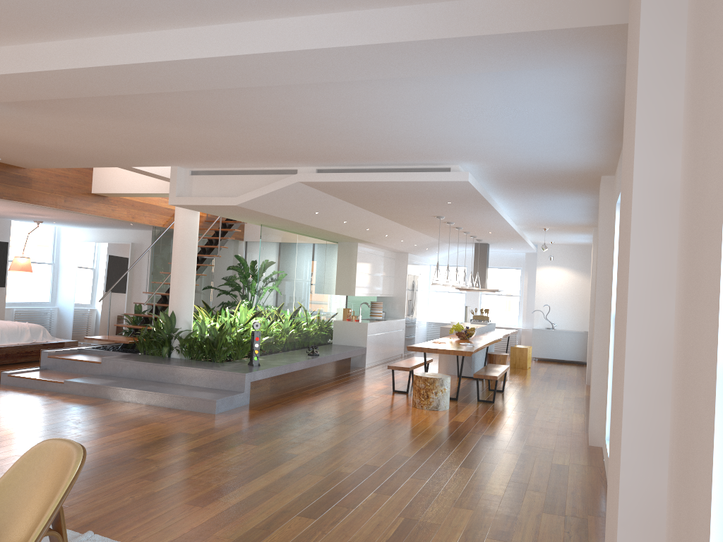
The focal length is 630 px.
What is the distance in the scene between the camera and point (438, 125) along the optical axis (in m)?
4.74

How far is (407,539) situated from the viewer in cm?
364

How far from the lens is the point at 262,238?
29.3 ft

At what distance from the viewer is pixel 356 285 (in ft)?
37.8

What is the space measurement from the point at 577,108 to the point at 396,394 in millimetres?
5411

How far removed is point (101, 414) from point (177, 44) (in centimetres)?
436

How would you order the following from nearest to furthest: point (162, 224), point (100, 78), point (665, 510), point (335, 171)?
point (665, 510) → point (100, 78) → point (335, 171) → point (162, 224)

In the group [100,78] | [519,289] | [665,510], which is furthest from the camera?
[519,289]

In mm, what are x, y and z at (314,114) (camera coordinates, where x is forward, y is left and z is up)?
(4642, 348, 1159)

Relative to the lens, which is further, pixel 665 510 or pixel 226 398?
pixel 226 398

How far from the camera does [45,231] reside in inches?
511

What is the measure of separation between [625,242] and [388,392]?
22.9 ft

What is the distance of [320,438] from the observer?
5.91 m

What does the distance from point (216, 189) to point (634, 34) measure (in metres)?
5.61

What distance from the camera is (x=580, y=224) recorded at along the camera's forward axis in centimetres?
1041

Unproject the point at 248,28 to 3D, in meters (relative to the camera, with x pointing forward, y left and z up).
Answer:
(3.26, 0.59, 1.26)

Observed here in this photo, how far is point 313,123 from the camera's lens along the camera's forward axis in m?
4.88

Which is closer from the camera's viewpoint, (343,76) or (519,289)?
(343,76)

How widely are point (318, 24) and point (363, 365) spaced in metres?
8.76

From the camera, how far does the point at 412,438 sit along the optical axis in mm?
6120

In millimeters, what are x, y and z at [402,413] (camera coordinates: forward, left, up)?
(7353, -477, -1671)

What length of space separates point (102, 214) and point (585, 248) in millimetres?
10442
